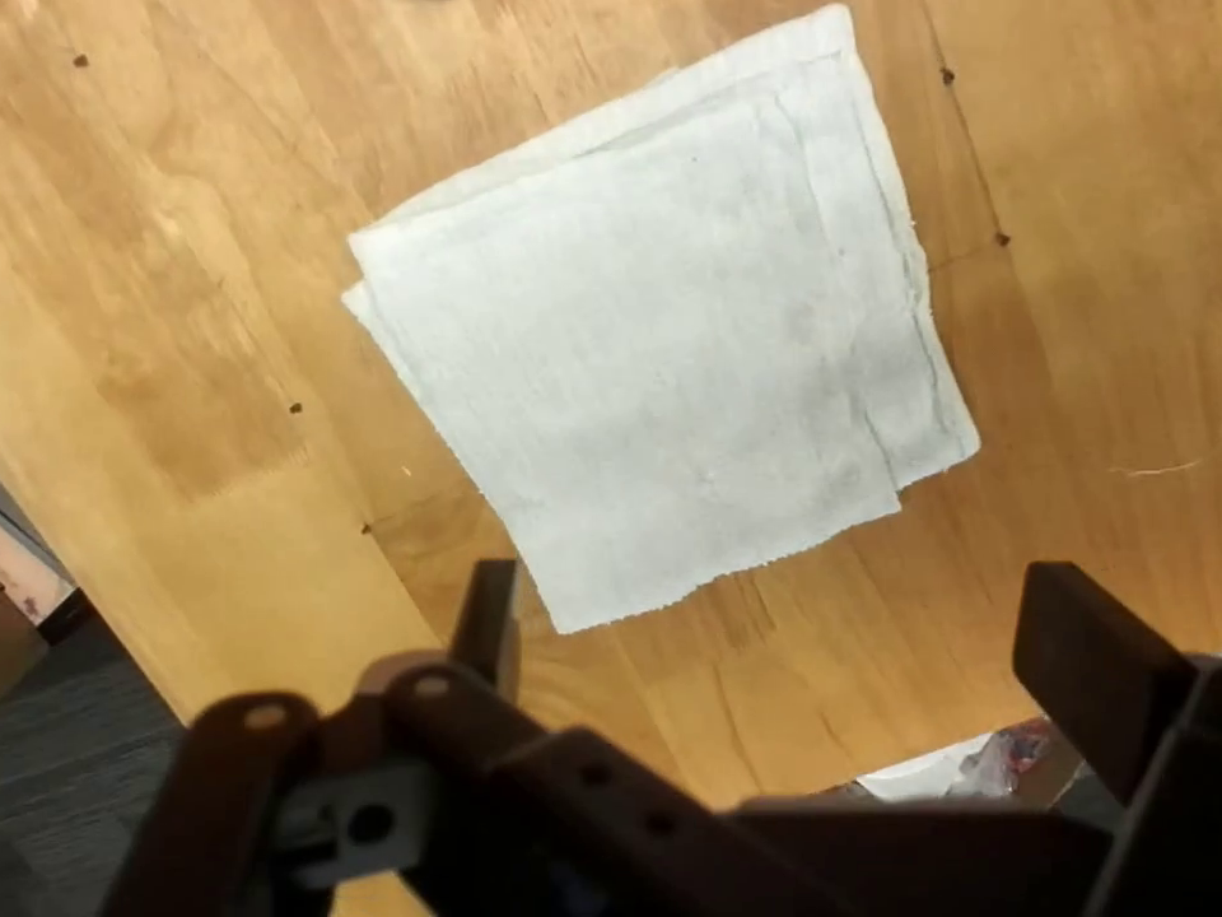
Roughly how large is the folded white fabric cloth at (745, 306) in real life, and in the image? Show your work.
True size ≈ 21.9 cm
Edges: (439, 434), (915, 236)
Size in the image = √((915 - 439)² + (434 - 236)²) = 516 px
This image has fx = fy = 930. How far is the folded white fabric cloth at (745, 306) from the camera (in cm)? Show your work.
Distance = focal length × true size / size in the image = 930 × 21.9 / 516 = 39.5 cm
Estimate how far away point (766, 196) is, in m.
0.377
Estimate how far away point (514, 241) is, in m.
0.386
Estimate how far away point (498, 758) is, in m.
0.095
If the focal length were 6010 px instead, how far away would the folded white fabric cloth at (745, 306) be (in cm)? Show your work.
Distance = focal length × true size / size in the image = 6010 × 21.9 / 516 = 255.1 cm
